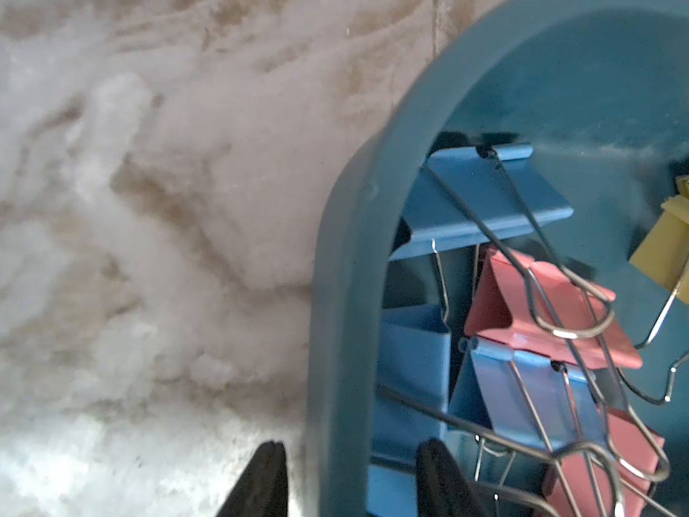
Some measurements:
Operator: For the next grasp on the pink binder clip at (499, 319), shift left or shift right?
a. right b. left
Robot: a
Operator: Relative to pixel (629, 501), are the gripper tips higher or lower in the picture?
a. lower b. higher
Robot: b
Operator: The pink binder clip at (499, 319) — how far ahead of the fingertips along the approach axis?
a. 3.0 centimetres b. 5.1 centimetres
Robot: a
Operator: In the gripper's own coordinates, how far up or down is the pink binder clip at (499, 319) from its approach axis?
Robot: Up: 1.2 centimetres.
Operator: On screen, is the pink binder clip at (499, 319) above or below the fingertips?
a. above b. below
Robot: a
